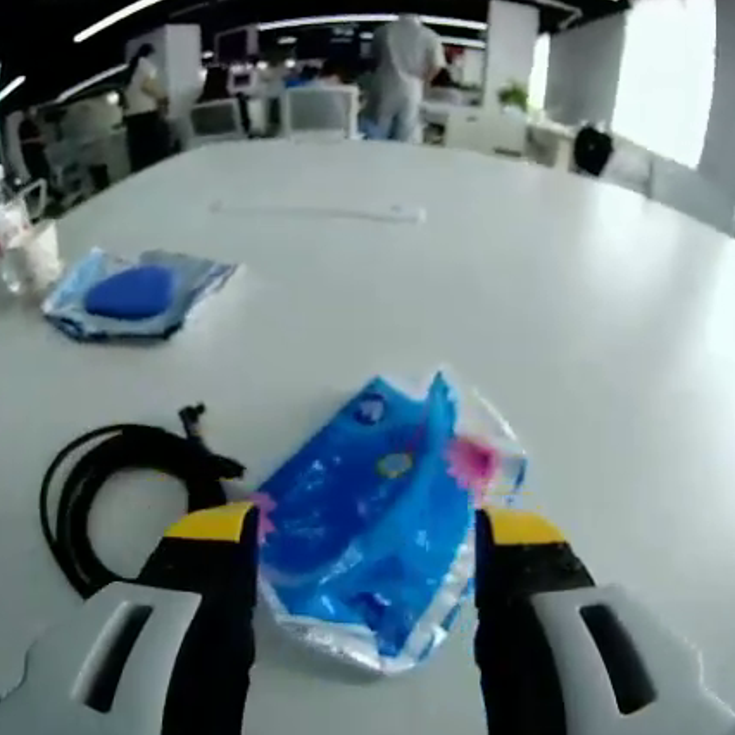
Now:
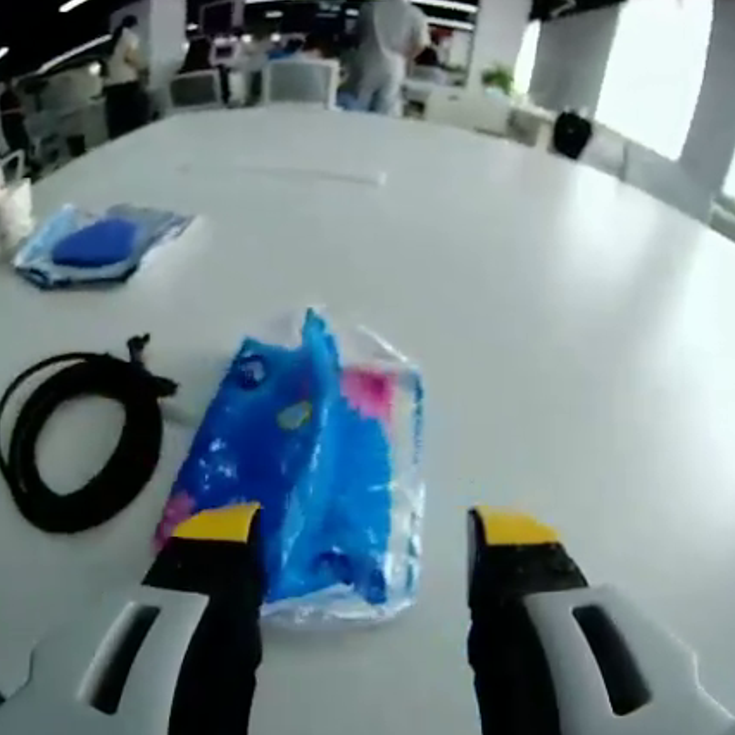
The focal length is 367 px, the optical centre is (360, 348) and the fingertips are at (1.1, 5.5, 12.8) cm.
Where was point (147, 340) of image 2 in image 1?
[201, 411]
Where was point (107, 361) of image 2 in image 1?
[160, 435]
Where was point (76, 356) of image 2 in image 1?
[125, 427]
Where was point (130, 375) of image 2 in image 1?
[188, 453]
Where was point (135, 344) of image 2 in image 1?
[188, 414]
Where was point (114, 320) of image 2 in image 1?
[159, 380]
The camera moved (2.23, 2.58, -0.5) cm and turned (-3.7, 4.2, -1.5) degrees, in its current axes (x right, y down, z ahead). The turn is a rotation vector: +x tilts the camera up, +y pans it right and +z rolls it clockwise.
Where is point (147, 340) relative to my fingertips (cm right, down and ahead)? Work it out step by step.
Same point in image 1: (201, 411)
Lens distortion: too large to triangulate
Depth by eye ≈ 19.5 cm
Right of the camera ≈ -12.9 cm
Down from the camera ≈ -0.5 cm
Offset = (right, down, depth) − fingertips = (-12.9, -0.5, 19.5) − (1.1, 5.5, 12.8) = (-14.0, -6.0, 6.7) cm
Is that point where the fingertips would close? no
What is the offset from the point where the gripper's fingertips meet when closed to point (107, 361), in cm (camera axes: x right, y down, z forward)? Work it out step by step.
Same point in image 1: (160, 435)
Lens distortion: too large to triangulate
Depth by eye ≈ 18.0 cm
Right of the camera ≈ -15.0 cm
Down from the camera ≈ 0.7 cm
Offset = (right, down, depth) − fingertips = (-15.0, 0.7, 18.0) − (1.1, 5.5, 12.8) = (-16.1, -4.8, 5.2) cm
Is that point where the fingertips would close? no
